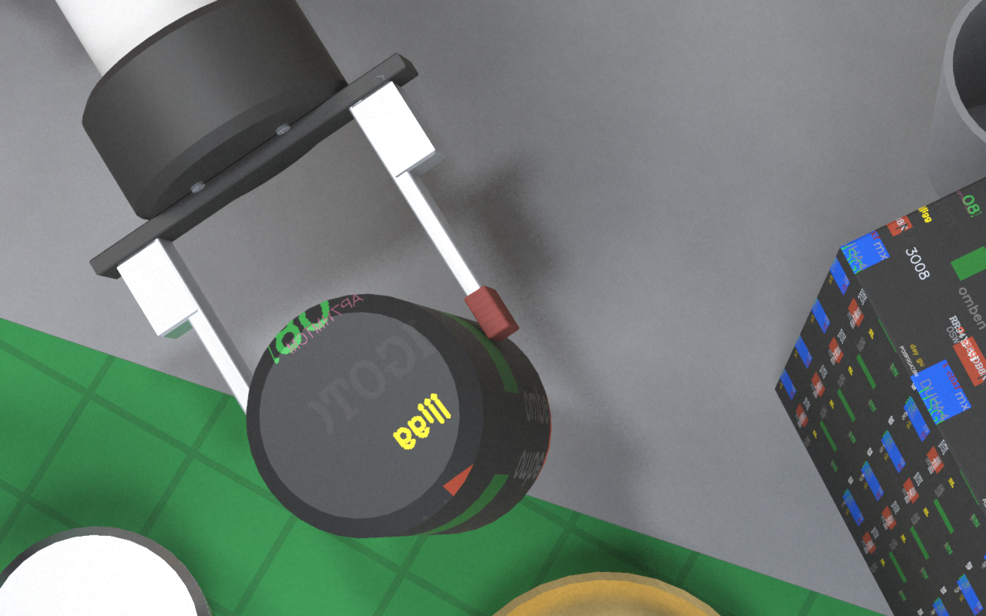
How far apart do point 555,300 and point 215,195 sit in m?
0.192

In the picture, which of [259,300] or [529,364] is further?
[259,300]

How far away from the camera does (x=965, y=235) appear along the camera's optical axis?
89.6 centimetres

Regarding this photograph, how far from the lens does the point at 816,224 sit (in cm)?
111.1

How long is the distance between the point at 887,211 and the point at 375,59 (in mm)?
205

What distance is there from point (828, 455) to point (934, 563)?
0.095 metres

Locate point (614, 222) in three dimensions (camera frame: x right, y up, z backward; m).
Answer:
(0.046, 0.032, -1.111)

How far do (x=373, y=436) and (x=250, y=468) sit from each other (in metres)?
0.220

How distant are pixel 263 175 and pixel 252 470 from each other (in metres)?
0.163

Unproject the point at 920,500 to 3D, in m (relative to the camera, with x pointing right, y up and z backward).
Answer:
(0.139, -0.063, -0.948)

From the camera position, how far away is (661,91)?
112.4 cm

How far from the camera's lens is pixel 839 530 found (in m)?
1.083

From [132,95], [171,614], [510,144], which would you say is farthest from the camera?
[510,144]

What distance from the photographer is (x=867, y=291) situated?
0.892m

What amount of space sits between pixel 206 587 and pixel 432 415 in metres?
0.234

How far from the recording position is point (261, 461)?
886 millimetres

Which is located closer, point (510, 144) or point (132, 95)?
point (132, 95)

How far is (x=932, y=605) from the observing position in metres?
1.004

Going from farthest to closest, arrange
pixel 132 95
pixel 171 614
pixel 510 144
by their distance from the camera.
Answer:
pixel 510 144, pixel 171 614, pixel 132 95

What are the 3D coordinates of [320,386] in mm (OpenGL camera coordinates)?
(-52, -24, -881)

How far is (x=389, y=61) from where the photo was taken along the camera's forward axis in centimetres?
94.3

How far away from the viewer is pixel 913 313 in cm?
89.0
